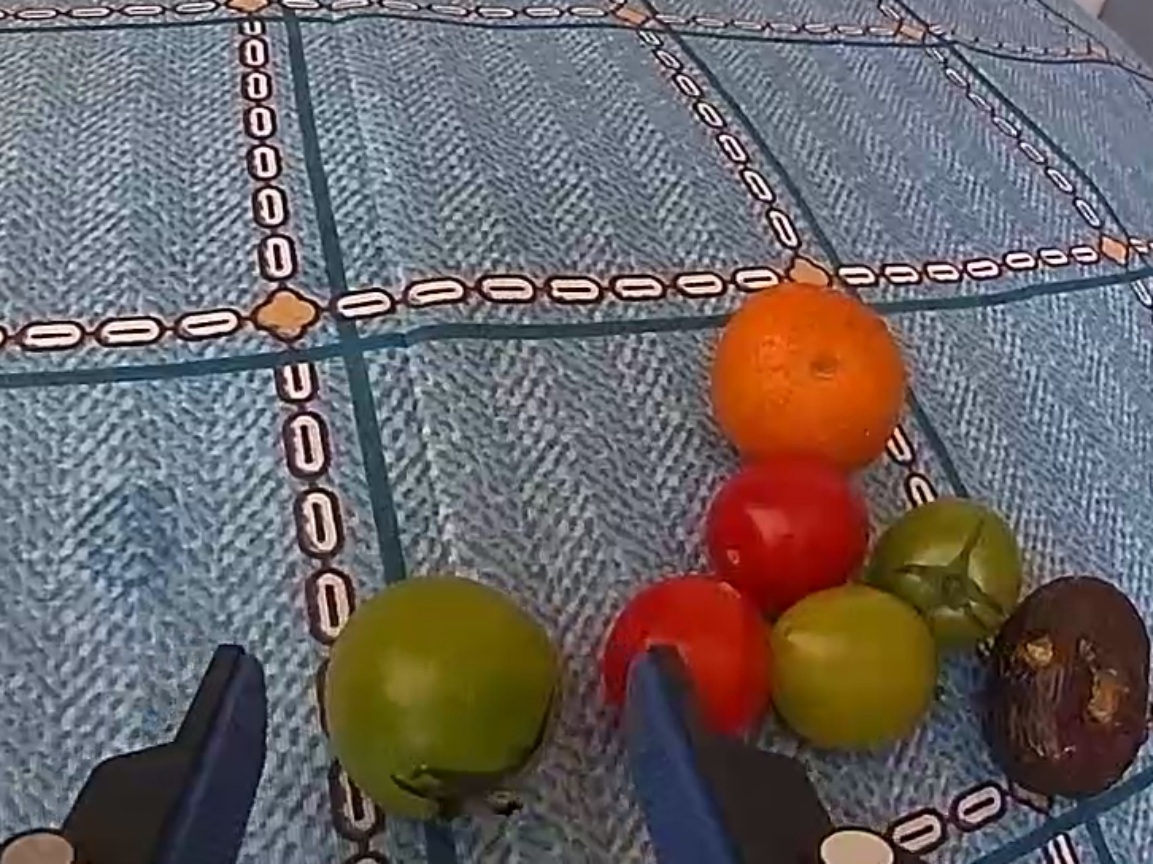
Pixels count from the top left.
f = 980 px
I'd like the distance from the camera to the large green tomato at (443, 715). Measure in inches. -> 4.6 in
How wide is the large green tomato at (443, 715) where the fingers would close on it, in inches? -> 1.3 in
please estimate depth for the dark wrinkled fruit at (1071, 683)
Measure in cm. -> 14.1 cm
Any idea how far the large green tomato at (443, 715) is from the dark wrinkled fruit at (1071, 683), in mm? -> 112 mm
